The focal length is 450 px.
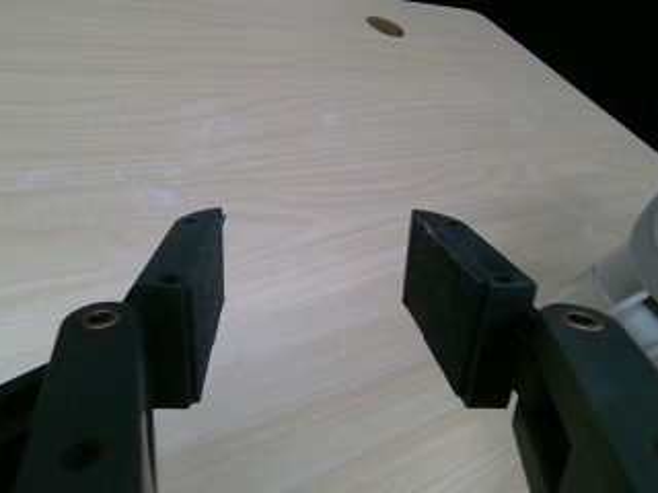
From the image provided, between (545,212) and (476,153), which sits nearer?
(545,212)

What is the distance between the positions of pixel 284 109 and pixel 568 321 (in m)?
0.314

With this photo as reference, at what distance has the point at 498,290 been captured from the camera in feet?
0.265

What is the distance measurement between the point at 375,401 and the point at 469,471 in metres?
0.053

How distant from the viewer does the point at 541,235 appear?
0.366 metres

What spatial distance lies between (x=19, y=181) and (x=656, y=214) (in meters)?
0.296

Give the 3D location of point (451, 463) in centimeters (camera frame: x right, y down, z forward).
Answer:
(5.7, 10.2, 21.5)

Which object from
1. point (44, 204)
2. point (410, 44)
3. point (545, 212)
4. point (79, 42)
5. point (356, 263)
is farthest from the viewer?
point (410, 44)

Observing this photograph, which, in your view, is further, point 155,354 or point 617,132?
point 617,132

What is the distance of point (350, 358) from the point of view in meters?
0.231

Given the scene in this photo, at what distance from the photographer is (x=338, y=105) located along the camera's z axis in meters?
0.388

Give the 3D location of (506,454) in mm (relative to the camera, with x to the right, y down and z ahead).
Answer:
(87, 103, 228)

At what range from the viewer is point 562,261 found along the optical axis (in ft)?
1.155

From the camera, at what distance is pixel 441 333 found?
9.7 cm

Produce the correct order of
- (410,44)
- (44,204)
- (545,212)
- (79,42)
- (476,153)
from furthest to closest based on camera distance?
(410,44)
(476,153)
(545,212)
(79,42)
(44,204)

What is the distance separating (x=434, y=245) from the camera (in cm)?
10.0

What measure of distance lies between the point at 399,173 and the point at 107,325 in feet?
1.002

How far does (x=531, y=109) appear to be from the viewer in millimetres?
526

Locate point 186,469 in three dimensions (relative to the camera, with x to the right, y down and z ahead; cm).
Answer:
(-5.6, 8.8, 17.0)

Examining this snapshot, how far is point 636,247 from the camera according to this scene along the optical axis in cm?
18.9

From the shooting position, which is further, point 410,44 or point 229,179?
point 410,44

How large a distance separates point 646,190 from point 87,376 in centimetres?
56.2

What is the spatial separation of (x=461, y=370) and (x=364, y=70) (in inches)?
16.19
